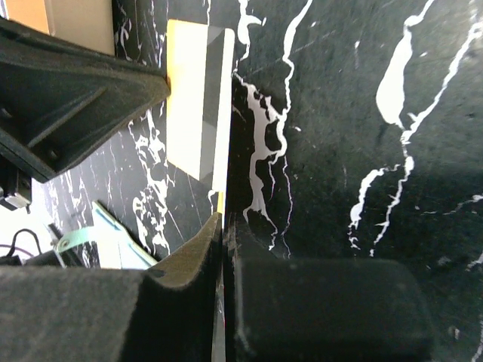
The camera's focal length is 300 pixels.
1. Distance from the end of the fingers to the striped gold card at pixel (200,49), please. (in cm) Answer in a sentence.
The striped gold card lies roughly 8.7 cm from the fingertips.
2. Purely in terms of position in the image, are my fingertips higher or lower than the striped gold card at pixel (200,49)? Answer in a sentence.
The fingertips are lower in the image.
